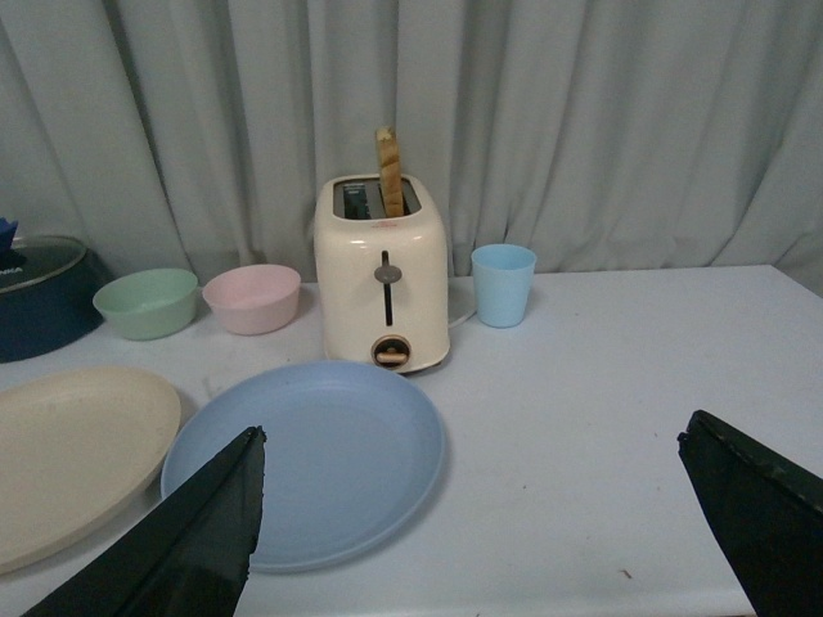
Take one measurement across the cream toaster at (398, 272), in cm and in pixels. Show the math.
Real span ≈ 12.5 cm
Edges: (317, 275), (446, 271)
Span in the image = sqrt((446 - 317)^2 + (275 - 271)^2) = 129 px
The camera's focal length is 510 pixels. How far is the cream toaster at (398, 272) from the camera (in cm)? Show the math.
Depth = focal length * real span / span in the image = 510 * 12.5 / 129 = 49.4 cm
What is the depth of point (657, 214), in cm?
69.8
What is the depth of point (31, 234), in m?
0.664
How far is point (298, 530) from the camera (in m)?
0.382
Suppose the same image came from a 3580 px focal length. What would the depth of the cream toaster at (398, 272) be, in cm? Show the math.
Depth = focal length * real span / span in the image = 3580 * 12.5 / 129 = 346.9 cm
